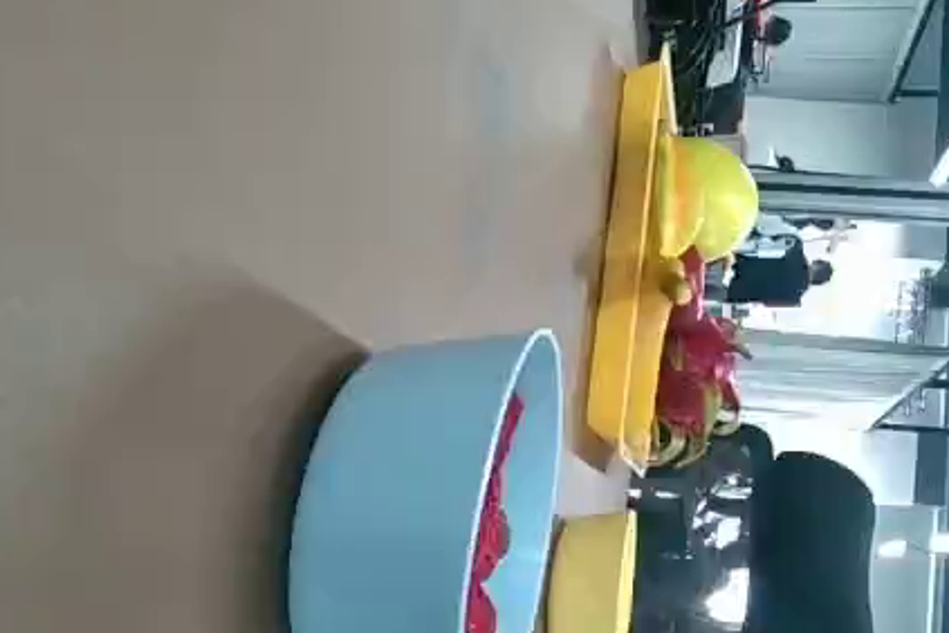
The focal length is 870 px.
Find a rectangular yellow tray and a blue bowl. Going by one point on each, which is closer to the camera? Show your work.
Rectangular yellow tray: at (633, 310), depth ≈ 64.0 cm
Blue bowl: at (389, 503), depth ≈ 18.5 cm
Depths: 18.5 < 64.0
Closer: blue bowl
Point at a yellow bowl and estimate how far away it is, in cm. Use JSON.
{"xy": [593, 560], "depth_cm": 55.9}
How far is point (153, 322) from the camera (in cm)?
15.4
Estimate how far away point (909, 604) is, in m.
6.648
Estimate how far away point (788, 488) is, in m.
1.582
